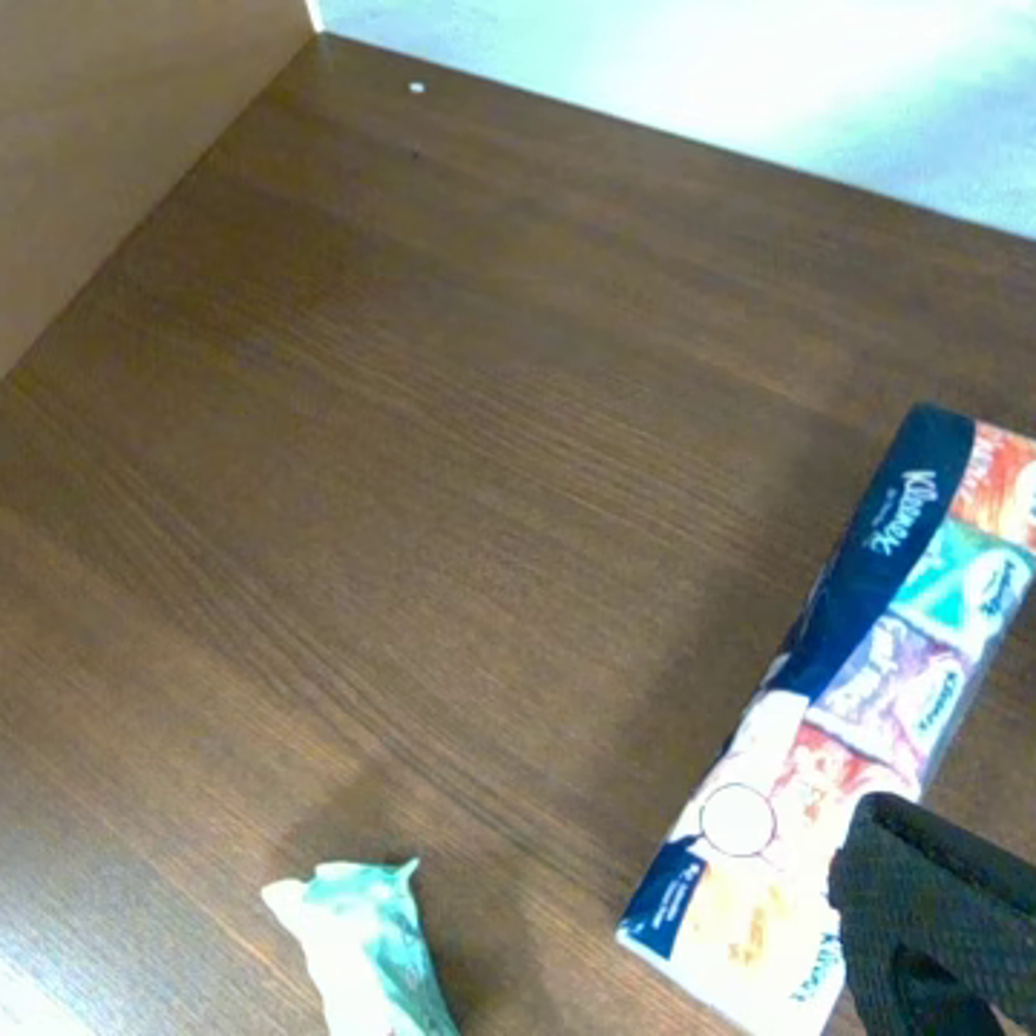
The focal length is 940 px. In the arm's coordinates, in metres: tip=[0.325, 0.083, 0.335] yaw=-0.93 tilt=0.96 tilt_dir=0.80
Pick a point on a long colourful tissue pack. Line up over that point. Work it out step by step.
Long colourful tissue pack: pixel (853, 718)
Spot straight below the gripper: (554, 972)
Error right in the picture ≈ 0.123 m
Error up in the picture ≈ 0.085 m
Picture right, in the arm's axes = (cos(yaw), sin(yaw)) = (cos(-0.93), sin(-0.93)) = (0.598, -0.802)
Picture up, in the arm's axes = (-sin(yaw), cos(yaw)) = (0.802, 0.598)
Move = error right × picture right + error up × picture up = 0.123 × (0.598, -0.802) + 0.085 × (0.802, 0.598) = (0.142, -0.048) m
New position = tip + move = (0.325, 0.083) + (0.142, -0.048) = (0.467, 0.035) m
Distance to move = √(0.142² + (-0.048)²) = 0.150 m
Already lined up (within 0.02 m)? 0.150 ≥ 0.02, so no
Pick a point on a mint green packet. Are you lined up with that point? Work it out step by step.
Mint green packet: pixel (346, 910)
Spot straight below the gripper: (554, 972)
Error right in the picture ≈ -0.079 m
Error up in the picture ≈ 0.021 m
Picture right, in the arm's axes = (cos(yaw), sin(yaw)) = (cos(-0.93), sin(-0.93)) = (0.598, -0.802)
Picture up, in the arm's axes = (-sin(yaw), cos(yaw)) = (0.802, 0.598)
Move = error right × picture right + error up × picture up = -0.079 × (0.598, -0.802) + 0.021 × (0.802, 0.598) = (-0.030, 0.076) m
New position = tip + move = (0.325, 0.083) + (-0.030, 0.076) = (0.295, 0.159) m
Distance to move = √((-0.030)² + 0.076²) = 0.082 m
Lined up (within 0.02 m)? 0.082 ≥ 0.02, so no
